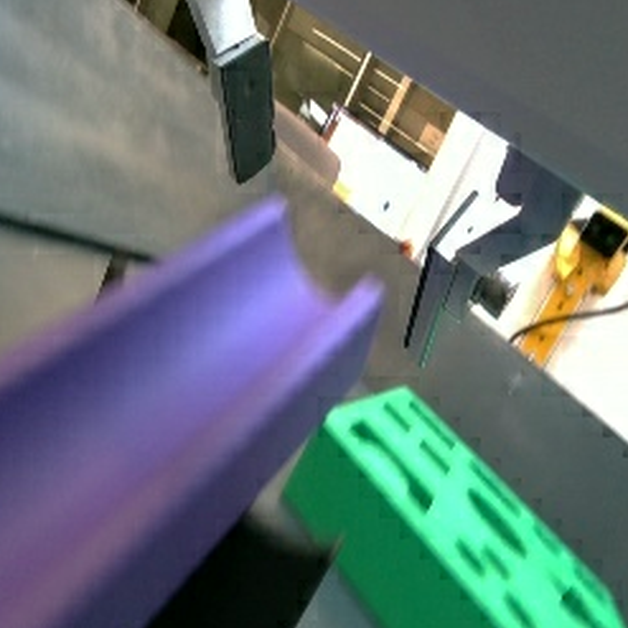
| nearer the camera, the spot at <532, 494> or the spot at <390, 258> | the spot at <532, 494> |
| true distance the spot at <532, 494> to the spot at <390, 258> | 0.286 m |
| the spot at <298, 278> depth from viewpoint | 0.166 m |
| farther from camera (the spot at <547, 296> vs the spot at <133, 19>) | the spot at <547, 296> |
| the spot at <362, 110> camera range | 3.738 m |
